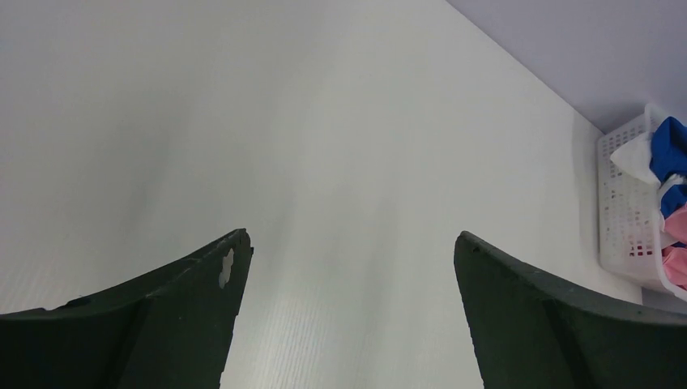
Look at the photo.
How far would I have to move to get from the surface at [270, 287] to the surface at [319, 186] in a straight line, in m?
0.114
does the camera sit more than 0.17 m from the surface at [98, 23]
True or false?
true
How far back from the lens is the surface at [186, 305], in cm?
9.3
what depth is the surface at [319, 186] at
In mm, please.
376
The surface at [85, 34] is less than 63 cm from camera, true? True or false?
true
